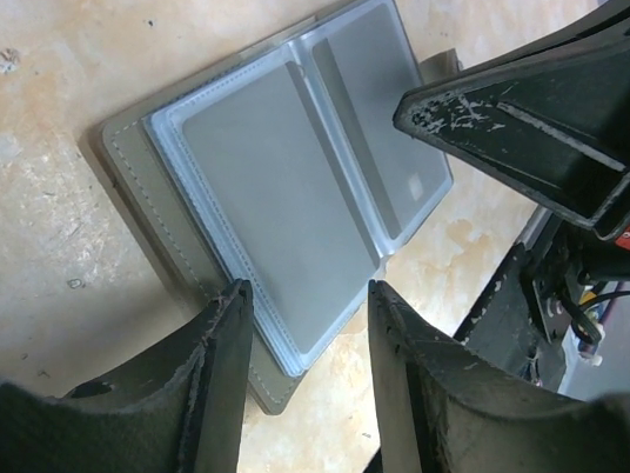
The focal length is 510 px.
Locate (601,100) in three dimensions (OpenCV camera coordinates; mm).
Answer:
(97, -46, 172)

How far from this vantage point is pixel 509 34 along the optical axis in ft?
1.110

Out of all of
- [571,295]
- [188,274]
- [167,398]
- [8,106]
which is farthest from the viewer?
[571,295]

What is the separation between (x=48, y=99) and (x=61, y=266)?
0.042 m

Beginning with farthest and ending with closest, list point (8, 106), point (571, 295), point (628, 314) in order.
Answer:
point (628, 314) > point (571, 295) > point (8, 106)

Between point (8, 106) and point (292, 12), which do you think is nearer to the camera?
point (8, 106)

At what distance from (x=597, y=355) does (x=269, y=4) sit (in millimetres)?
417

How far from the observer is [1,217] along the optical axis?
0.381 ft

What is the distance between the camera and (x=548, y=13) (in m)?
0.395

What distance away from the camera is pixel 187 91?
0.495 ft

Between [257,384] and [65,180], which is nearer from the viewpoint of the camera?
[65,180]

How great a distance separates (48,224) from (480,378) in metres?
0.104

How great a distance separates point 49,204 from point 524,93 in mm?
153

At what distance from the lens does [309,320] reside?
0.603 ft

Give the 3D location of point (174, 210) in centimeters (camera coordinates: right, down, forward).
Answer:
(-4.1, -0.8, 14.6)

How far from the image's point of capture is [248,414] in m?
0.168

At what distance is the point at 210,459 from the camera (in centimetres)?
8.4

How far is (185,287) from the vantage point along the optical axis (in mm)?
151

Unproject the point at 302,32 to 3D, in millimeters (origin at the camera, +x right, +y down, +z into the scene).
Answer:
(-5, -75, 184)

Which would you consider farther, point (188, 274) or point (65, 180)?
point (188, 274)

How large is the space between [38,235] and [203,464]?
0.075 metres

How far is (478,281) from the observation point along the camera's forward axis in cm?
29.3

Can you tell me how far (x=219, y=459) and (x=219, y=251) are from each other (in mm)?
74
